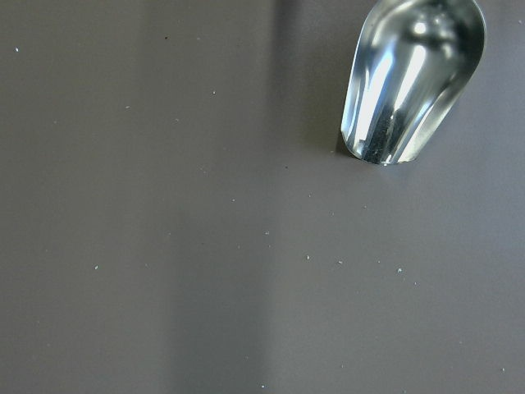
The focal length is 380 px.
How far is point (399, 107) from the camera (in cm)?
32.3
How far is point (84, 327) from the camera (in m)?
0.35
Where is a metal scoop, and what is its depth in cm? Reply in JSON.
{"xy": [420, 49], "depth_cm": 31.8}
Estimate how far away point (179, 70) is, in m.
0.36
